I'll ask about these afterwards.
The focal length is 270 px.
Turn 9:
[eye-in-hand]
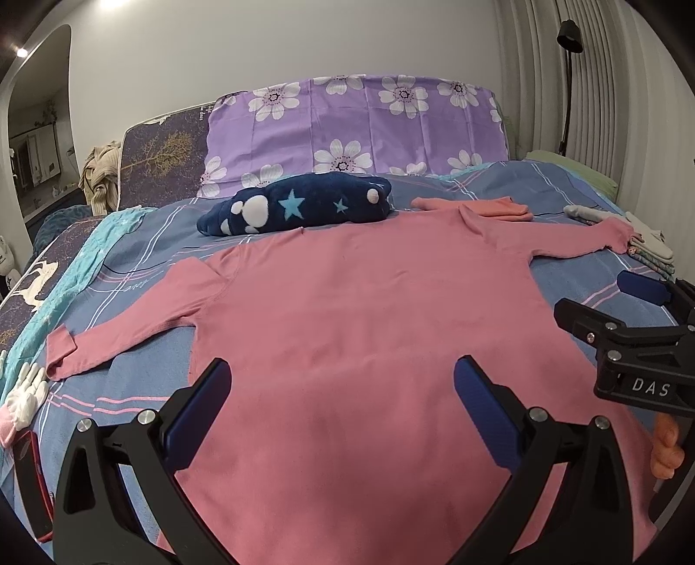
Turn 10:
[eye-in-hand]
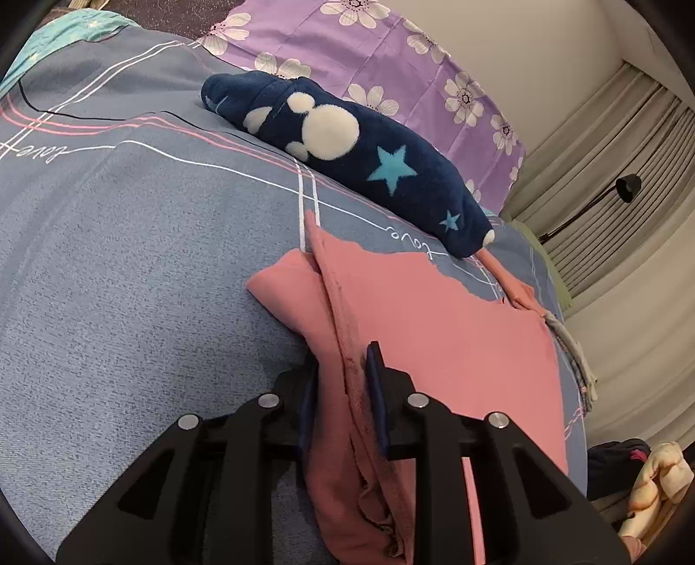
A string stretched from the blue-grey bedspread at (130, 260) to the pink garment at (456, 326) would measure 21.0 centimetres.
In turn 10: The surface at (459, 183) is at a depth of 28.6 centimetres.
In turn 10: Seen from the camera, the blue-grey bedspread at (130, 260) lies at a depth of 8.8 centimetres.
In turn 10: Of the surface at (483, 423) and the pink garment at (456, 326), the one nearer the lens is the surface at (483, 423).
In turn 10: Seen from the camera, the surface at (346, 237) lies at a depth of 19.0 centimetres.
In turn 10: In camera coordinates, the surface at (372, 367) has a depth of 9.8 centimetres.
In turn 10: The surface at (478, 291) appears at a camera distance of 30.2 centimetres.
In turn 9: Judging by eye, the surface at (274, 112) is 96.1 centimetres from the camera.
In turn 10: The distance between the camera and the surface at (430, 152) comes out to 27.5 centimetres.
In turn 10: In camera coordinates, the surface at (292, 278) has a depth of 12.5 centimetres.
